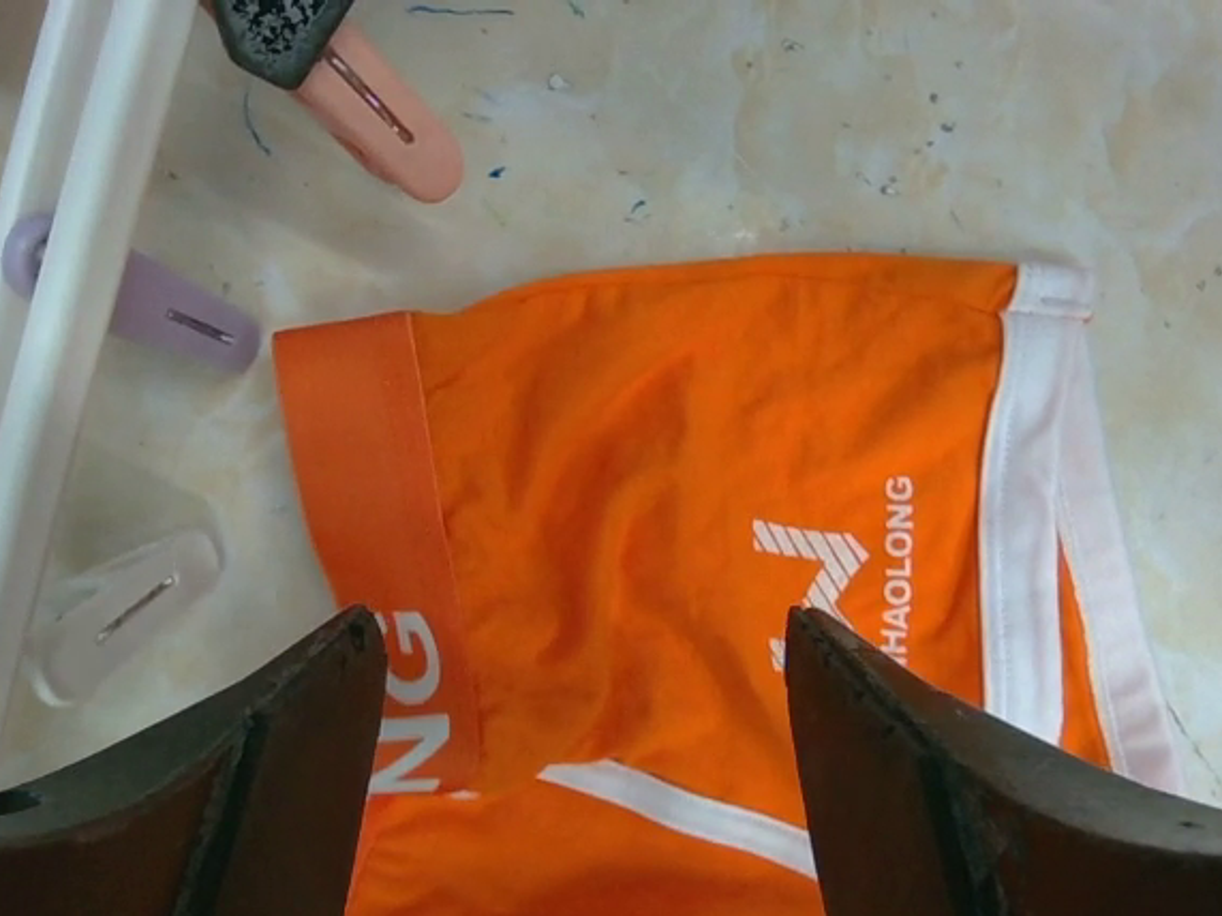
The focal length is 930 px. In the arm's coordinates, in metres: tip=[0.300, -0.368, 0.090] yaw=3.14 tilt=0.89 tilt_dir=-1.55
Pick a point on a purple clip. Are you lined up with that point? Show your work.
Purple clip: pixel (223, 337)
Where the gripper would land, going straight down: (587, 602)
Error right in the picture ~ -0.085 m
Error up in the picture ~ 0.061 m
Picture right, in the arm's axes = (cos(yaw), sin(yaw)) = (cos(3.14), sin(3.14)) = (-1.000, 0.002)
Picture up, in the arm's axes = (-sin(yaw), cos(yaw)) = (-0.002, -1.000)
Move = error right * picture right + error up * picture up = -0.085 * (-1.000, 0.002) + 0.061 * (-0.002, -1.000) = (0.085, -0.061) m
New position = tip + move = (0.300, -0.368) + (0.085, -0.061) = (0.385, -0.429) m
Length of the move = sqrt(0.085**2 + (-0.061)**2) = 0.105 m
Lined up (within 0.02 m)? 0.105 >= 0.02, so no
